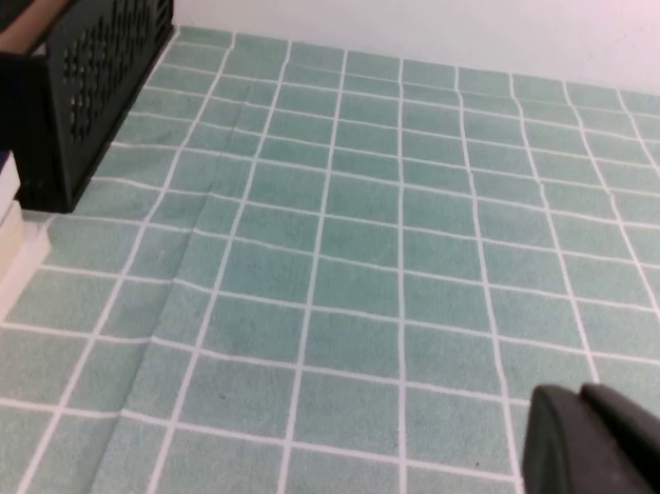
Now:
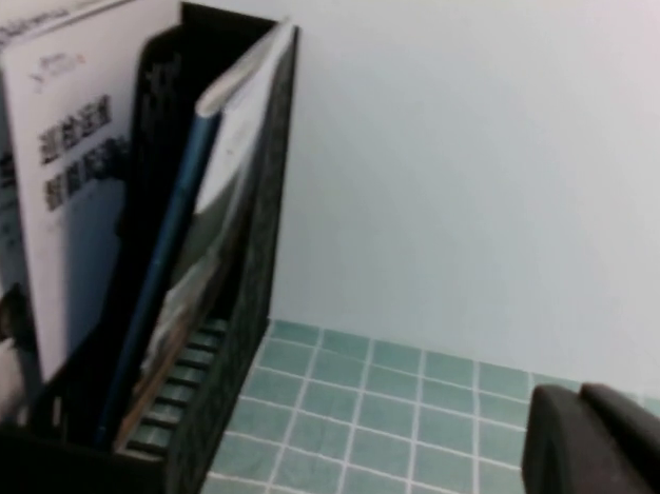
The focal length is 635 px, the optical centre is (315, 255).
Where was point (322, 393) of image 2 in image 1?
[236, 84]
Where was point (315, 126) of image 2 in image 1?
out of view
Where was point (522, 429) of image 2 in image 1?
[446, 111]
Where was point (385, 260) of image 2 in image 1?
out of view
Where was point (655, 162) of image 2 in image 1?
out of view
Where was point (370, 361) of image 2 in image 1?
[288, 61]
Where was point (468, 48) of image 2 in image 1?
out of view
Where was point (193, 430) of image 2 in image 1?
[82, 54]
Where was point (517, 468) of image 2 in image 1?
[441, 139]
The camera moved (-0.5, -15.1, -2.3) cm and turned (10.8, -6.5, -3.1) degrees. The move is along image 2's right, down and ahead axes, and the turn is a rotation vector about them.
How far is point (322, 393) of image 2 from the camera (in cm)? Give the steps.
In image 1: (236, 84)
Lens distortion: small
With the camera's turn undone = (236, 84) rotated by (-10.8, 6.5, 3.1) degrees = (316, 206)
Parallax in y = 206 - 393 = -187 px
Pixels from centre = 206 - 255 = -49 px
Depth = (focal length * move down - pixels from centre * move ahead) / parallax = (635 * (-15.1) - (-49) * (-2.3)) / (-187) = (-9588.5 - 112.7) / (-187) = -9701.2 / (-187) = 51.9 cm
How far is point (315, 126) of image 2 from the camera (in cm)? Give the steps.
In image 1: out of view, so can't triangulate
Estimated depth: about 48.8 cm
